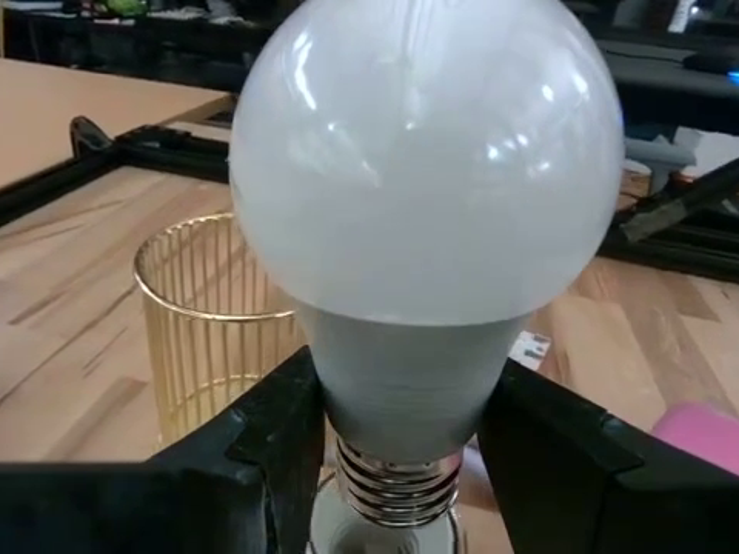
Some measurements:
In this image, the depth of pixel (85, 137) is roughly 501 millimetres.
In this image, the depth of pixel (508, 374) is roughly 89 millimetres.
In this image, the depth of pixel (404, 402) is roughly 79 millimetres.
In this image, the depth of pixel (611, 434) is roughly 67 millimetres.
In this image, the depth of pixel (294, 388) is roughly 80 millimetres.
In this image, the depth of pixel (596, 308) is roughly 389 millimetres.
